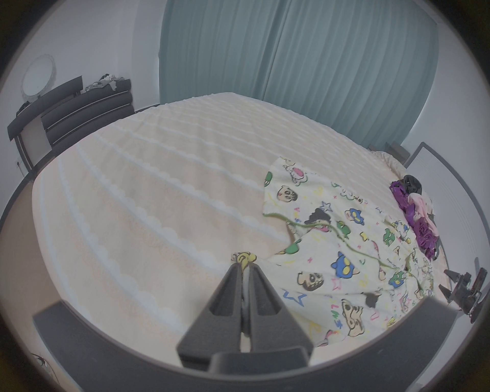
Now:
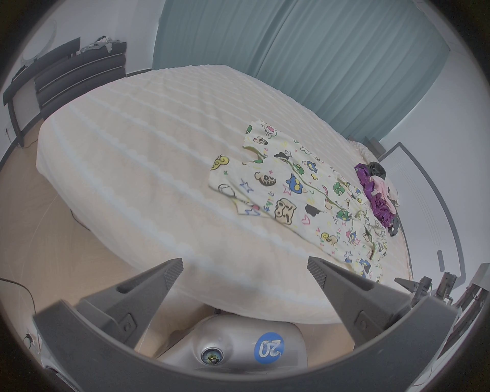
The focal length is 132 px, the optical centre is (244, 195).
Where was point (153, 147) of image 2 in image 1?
[128, 240]
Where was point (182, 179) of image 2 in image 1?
[172, 304]
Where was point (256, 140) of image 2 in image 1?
[281, 196]
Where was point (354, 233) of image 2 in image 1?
[406, 295]
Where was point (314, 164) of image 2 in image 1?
[358, 212]
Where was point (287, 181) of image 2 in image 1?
[333, 265]
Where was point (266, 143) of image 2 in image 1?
[295, 197]
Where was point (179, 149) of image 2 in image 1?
[164, 242]
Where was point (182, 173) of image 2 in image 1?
[171, 292]
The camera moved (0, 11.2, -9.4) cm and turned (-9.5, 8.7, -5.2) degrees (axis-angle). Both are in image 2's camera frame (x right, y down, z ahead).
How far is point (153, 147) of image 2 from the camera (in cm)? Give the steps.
In image 1: (128, 240)
Lens distortion: too large to triangulate
Depth ≈ 20.5 cm
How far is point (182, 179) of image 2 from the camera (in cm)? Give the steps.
In image 1: (172, 304)
Lens distortion: too large to triangulate
Depth ≈ 19.7 cm
